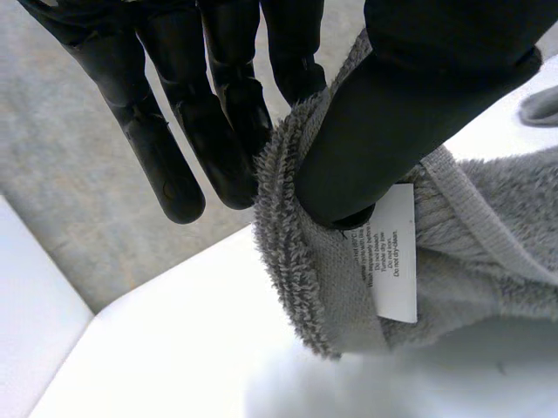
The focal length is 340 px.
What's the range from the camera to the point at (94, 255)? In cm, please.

Roughly 63.0 centimeters

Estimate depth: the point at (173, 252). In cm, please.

Roughly 65.7 centimeters

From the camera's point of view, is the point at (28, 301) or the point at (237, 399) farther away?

The point at (28, 301)

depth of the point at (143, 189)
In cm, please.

Roughly 62.3 centimeters

